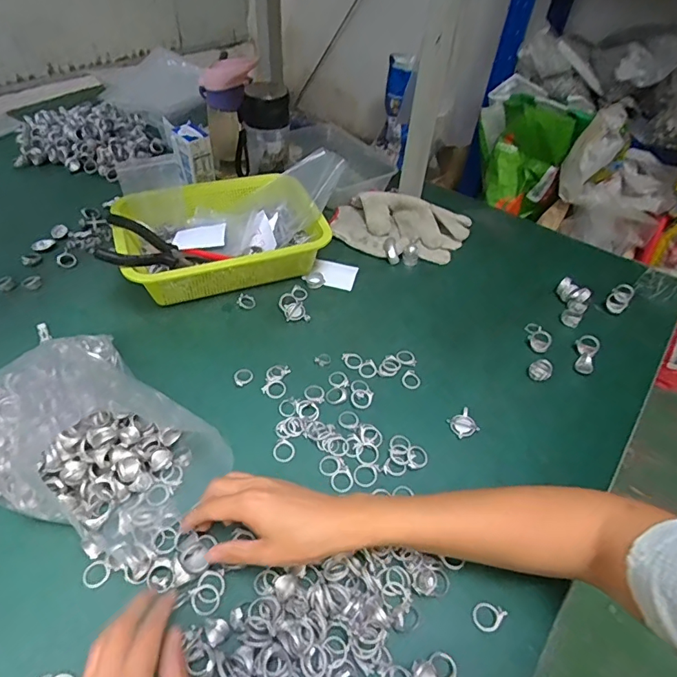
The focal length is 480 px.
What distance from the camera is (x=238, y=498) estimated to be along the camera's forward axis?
372mm

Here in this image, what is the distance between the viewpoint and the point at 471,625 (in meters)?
0.386

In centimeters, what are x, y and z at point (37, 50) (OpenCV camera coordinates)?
(-115.4, -110.2, 182.2)

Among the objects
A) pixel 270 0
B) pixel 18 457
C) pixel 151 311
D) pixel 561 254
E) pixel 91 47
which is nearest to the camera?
pixel 18 457

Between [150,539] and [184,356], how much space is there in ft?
0.709

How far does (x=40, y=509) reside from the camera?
1.341 feet

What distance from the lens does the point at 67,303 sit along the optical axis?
0.618 meters

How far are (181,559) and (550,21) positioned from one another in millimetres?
2125

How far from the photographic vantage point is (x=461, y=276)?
71.7 centimetres

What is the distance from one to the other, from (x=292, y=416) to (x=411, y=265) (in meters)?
0.325

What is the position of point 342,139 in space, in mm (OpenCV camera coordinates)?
(8, -375, 894)

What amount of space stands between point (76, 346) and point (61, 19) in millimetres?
1956

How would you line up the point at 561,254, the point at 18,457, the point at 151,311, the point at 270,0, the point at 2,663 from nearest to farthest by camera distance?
the point at 2,663
the point at 18,457
the point at 151,311
the point at 561,254
the point at 270,0

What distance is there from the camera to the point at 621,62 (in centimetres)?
175.6

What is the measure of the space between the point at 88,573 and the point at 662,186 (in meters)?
1.766

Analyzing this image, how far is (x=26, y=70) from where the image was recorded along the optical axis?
1825mm

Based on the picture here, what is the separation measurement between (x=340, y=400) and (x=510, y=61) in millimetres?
1792

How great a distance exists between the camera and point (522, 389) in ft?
1.833

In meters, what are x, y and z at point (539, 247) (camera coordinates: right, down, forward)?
(0.318, -0.145, 0.754)

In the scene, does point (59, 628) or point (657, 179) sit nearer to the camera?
point (59, 628)

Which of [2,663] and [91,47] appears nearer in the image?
[2,663]

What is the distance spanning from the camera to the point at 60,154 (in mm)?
849

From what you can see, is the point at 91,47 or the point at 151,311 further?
the point at 91,47
